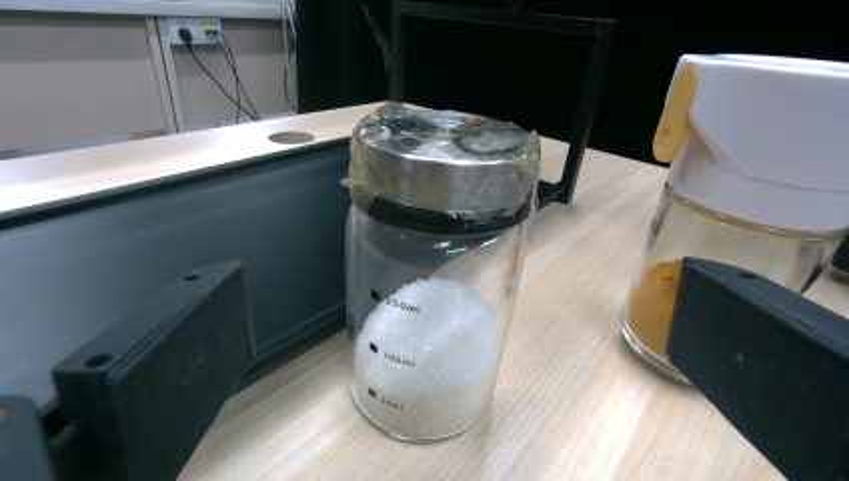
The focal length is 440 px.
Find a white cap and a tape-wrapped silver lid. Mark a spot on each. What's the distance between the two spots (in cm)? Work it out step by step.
White cap: pixel (753, 129), depth ≈ 13.7 cm
Tape-wrapped silver lid: pixel (443, 161), depth ≈ 10.9 cm
Gap across the image ≈ 10.1 cm
Depth gap = 13.7 - 10.9 = 2.8 cm
Straight-line distance = √(gap across the image² + depth gap²) = √(10.1² + 2.8²) = 10.5 cm
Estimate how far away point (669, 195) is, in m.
0.17
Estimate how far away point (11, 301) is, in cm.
19.7
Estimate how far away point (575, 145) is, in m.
0.35
